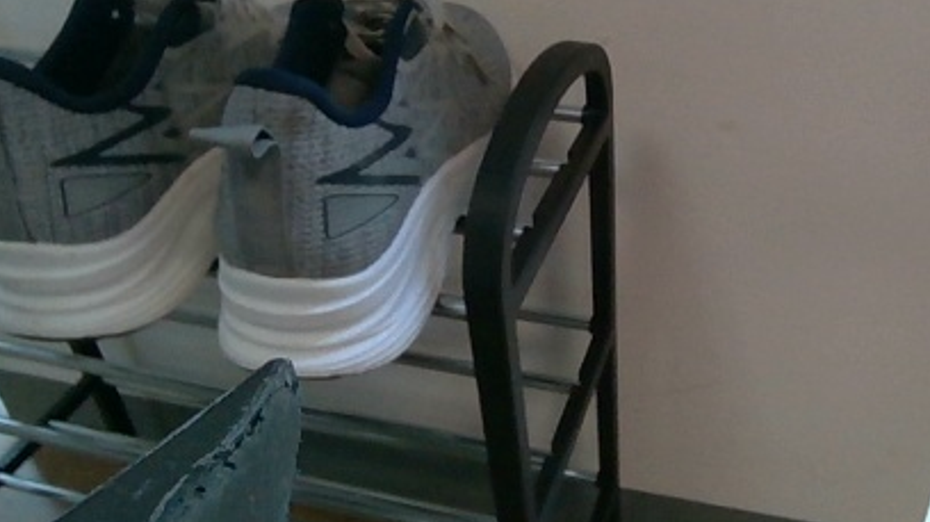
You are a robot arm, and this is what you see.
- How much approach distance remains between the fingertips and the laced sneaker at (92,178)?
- The gripper's remaining advance to be level with the laced sneaker at (92,178) is 23.0 cm.
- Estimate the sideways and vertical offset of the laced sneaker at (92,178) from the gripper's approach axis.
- To line the gripper up with the laced sneaker at (92,178) in its own frame, it should move 20.8 cm left and 10.3 cm down.
